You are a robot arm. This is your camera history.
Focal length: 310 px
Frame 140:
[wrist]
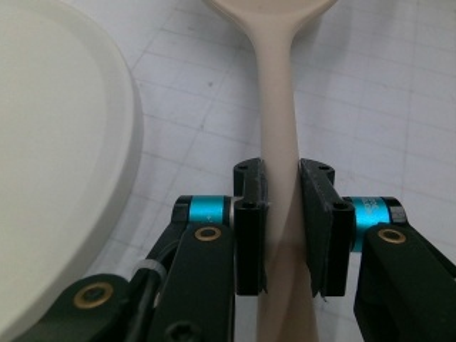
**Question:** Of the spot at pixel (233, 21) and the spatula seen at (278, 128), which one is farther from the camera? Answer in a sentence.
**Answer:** Between the spatula seen at (278, 128) and the spot at pixel (233, 21), the more distant from the lens is the spot at pixel (233, 21).

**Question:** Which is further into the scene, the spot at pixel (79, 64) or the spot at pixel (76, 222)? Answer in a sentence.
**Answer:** Of the pair the spot at pixel (79, 64) and the spot at pixel (76, 222), the one farther out is the spot at pixel (79, 64).

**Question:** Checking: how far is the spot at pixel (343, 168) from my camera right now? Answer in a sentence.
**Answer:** The camera sees the spot at pixel (343, 168) at a depth of 5.3 inches.

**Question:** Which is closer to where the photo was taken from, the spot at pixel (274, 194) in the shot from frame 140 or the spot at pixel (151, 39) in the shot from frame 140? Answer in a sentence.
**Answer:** Depth-wise, of the spot at pixel (274, 194) in the shot from frame 140 and the spot at pixel (151, 39) in the shot from frame 140, the nearer is the spot at pixel (274, 194) in the shot from frame 140.

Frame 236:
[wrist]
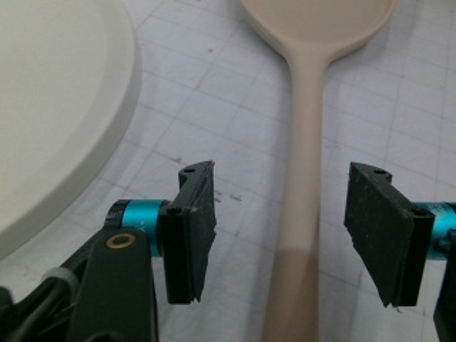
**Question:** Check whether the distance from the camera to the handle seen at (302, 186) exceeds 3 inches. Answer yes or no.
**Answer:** yes

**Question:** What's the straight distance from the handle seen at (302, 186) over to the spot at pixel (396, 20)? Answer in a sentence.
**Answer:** In the real scene, the handle seen at (302, 186) and the spot at pixel (396, 20) are separated by 5.6 inches, point to point.

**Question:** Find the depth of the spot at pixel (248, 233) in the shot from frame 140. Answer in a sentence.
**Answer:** In camera coordinates, the spot at pixel (248, 233) in the shot from frame 140 has a depth of 2.8 inches.

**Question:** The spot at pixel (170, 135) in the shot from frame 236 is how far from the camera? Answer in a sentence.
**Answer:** The spot at pixel (170, 135) in the shot from frame 236 is at a depth of 5.5 inches.

